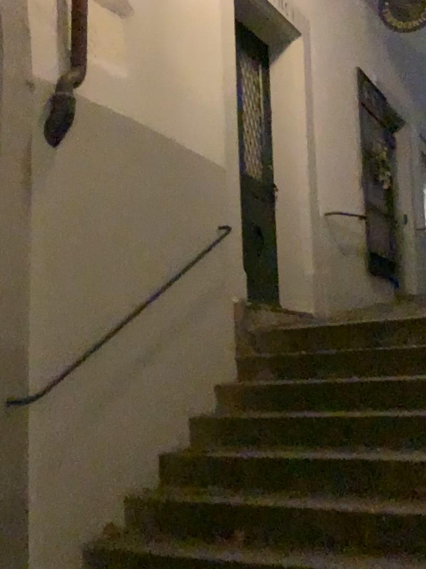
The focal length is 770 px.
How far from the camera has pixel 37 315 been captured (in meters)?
3.43

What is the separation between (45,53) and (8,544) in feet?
7.15

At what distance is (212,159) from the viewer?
4883 mm

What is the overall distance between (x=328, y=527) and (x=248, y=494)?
0.46m

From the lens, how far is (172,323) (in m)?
4.26

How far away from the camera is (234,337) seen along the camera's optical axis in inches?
195

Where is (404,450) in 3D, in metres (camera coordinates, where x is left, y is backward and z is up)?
(-0.90, -3.64, -0.78)

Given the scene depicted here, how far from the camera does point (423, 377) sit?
13.7 feet

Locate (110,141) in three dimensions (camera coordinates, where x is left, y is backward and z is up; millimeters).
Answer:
(518, -3912, 724)

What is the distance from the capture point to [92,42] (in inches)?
152

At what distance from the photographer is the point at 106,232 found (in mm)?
3825

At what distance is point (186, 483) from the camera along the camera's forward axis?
3869mm

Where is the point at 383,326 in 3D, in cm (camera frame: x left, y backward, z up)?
(-106, -482, -26)

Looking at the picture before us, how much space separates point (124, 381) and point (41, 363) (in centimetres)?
55

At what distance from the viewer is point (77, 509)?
11.4ft
